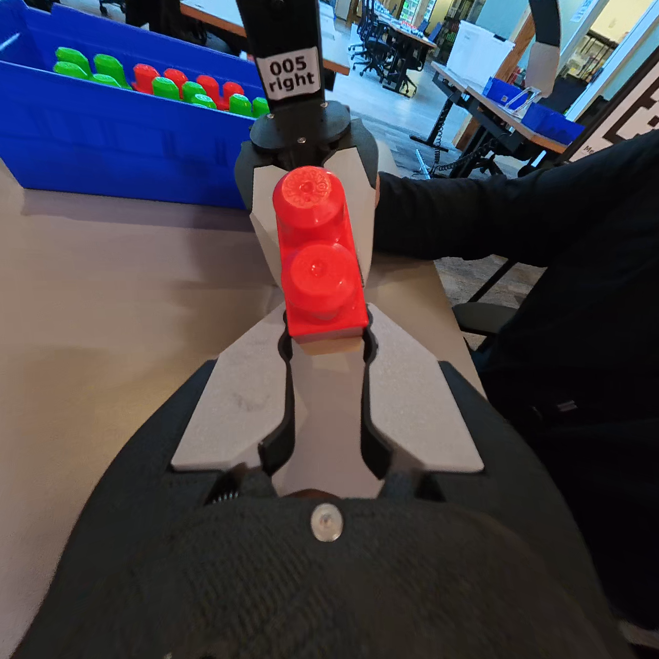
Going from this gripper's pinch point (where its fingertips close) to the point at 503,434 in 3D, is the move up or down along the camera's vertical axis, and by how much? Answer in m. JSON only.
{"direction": "down", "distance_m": 0.041}

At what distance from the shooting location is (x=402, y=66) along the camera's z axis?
4.610 m

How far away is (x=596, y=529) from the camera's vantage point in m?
0.274

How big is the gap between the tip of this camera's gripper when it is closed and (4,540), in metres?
0.193

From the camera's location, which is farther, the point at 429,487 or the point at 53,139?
the point at 53,139

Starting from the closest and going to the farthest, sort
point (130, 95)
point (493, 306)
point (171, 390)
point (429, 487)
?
point (429, 487) < point (171, 390) < point (130, 95) < point (493, 306)

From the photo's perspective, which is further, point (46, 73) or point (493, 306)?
point (493, 306)

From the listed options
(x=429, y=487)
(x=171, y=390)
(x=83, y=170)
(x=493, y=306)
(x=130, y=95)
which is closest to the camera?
(x=429, y=487)

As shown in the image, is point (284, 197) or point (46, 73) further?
point (46, 73)

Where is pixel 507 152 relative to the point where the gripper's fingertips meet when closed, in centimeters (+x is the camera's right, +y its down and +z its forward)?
(133.7, -131.4, 191.9)

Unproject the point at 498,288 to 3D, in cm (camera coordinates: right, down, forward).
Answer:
(118.3, -29.0, 194.0)

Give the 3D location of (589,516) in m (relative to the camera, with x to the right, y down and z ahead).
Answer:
(0.260, 0.187, 0.277)

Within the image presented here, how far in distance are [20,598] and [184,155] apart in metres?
0.329

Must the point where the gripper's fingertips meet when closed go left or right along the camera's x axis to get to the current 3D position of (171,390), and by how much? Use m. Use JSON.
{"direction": "left", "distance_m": 0.110}

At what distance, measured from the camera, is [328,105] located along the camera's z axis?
0.201 meters

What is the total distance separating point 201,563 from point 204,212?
34.9cm

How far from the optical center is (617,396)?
10.38 inches

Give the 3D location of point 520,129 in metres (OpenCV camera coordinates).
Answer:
(1.136, -1.192, 1.648)

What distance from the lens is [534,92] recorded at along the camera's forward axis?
6.024 feet

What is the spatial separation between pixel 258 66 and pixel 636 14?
20.974ft

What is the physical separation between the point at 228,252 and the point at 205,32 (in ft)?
7.398

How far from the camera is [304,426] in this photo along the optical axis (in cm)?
20.4

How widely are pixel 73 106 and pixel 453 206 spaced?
384 mm

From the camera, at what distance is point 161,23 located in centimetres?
149.9

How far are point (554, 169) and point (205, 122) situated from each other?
399 millimetres

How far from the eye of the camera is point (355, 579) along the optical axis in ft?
0.141

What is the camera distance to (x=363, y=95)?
415.5 cm
